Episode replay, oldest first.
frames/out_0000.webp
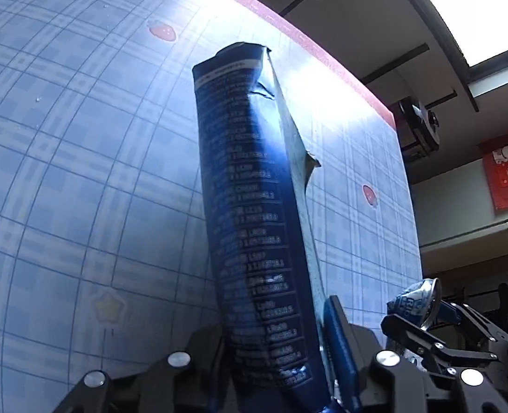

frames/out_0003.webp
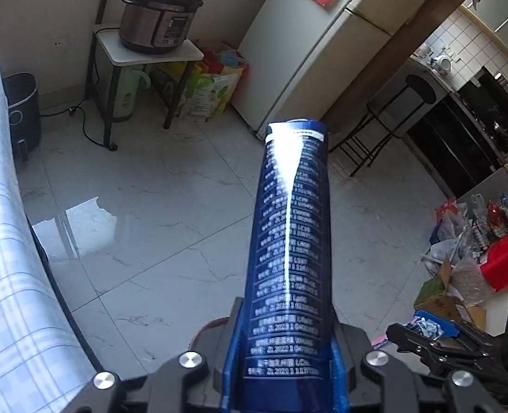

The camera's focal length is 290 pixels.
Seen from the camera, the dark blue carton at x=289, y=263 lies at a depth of ninety-eight millimetres.
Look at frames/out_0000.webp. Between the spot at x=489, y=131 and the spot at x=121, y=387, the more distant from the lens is the spot at x=489, y=131.
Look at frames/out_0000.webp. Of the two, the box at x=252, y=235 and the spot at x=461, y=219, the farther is the spot at x=461, y=219.
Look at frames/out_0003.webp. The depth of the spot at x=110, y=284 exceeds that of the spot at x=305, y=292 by seven hundred fifty-four millimetres.
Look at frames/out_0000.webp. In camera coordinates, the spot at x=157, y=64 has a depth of one hundred ninety millimetres.
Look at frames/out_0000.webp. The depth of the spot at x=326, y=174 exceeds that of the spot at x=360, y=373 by two hundred millimetres.
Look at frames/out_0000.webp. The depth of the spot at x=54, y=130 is one hundred thirty millimetres.
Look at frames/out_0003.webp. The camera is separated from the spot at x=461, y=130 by two thousand two hundred twenty-six millimetres.
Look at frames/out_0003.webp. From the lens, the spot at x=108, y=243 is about nine hundred twenty millimetres away.
